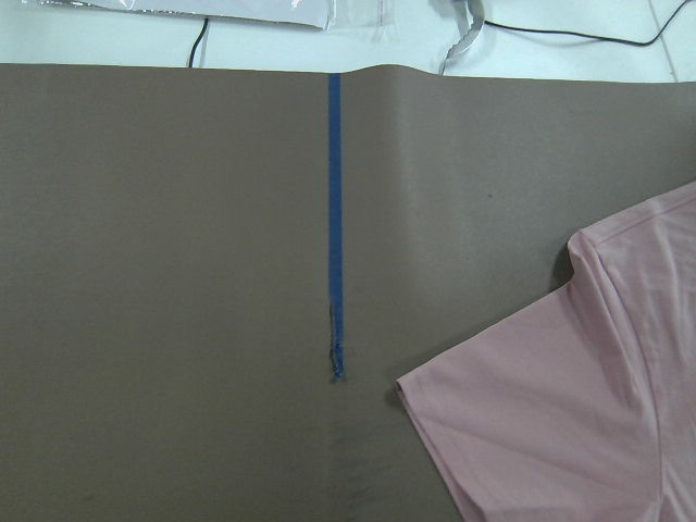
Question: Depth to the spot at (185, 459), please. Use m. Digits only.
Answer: 0.306

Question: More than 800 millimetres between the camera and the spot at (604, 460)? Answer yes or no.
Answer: no

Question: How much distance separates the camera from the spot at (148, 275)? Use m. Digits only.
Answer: 0.347

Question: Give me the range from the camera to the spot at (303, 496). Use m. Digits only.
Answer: 0.303

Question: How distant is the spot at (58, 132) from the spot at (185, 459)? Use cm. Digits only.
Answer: 26.3

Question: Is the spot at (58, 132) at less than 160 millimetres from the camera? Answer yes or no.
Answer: no

